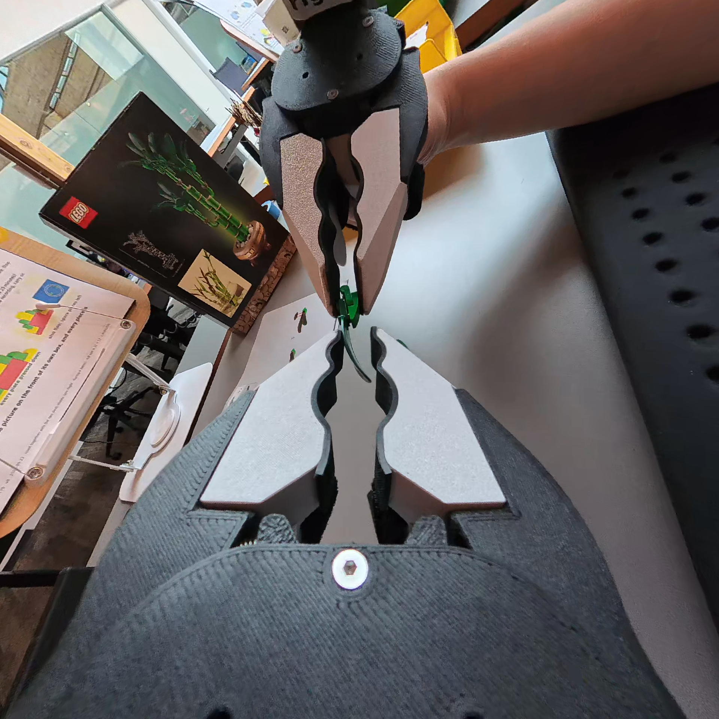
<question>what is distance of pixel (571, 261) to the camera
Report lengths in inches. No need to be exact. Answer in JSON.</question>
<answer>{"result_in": 9}</answer>
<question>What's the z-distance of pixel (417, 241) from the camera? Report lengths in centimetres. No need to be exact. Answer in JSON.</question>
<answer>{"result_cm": 34}</answer>
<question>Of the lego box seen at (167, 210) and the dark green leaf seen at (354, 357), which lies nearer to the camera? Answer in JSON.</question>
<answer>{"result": "dark green leaf"}</answer>
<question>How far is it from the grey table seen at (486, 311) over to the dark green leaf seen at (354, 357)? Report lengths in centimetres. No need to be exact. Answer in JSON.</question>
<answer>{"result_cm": 14}</answer>
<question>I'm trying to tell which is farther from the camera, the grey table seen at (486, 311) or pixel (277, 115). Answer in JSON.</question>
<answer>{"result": "grey table seen at (486, 311)"}</answer>
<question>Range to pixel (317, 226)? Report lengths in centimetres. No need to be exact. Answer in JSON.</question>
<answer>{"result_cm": 15}</answer>
